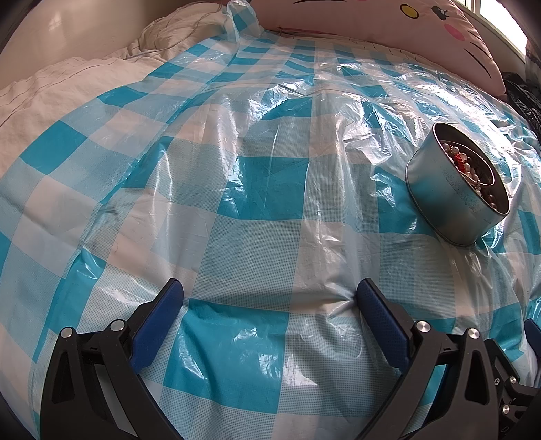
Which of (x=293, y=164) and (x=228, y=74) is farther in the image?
(x=228, y=74)

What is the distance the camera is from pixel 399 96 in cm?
23.3

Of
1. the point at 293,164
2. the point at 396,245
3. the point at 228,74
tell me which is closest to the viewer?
the point at 396,245

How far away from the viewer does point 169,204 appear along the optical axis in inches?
4.98

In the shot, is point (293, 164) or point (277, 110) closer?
point (293, 164)

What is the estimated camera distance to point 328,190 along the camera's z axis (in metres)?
0.131

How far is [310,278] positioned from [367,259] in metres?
0.038

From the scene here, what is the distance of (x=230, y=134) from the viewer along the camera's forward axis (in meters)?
0.166

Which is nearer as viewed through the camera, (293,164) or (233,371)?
(233,371)

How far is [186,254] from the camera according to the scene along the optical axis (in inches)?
4.55

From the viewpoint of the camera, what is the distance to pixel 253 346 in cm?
8.6

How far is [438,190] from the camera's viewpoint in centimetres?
11.2

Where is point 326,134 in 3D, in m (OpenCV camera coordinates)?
(0.046, -0.070, 0.159)

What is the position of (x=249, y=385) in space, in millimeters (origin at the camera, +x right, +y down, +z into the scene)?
(-9, 74, 74)

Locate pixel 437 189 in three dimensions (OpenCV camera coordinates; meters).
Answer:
(0.115, -0.021, 0.113)

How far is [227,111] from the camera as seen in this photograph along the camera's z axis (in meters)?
0.179

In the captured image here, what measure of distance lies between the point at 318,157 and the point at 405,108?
0.181 meters

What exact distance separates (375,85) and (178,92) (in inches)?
11.34

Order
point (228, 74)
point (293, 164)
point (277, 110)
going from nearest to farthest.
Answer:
point (293, 164)
point (277, 110)
point (228, 74)

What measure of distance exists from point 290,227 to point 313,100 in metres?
0.154

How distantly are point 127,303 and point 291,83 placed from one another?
10.89 inches

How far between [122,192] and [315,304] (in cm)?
13.9

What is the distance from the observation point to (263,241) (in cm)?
12.0
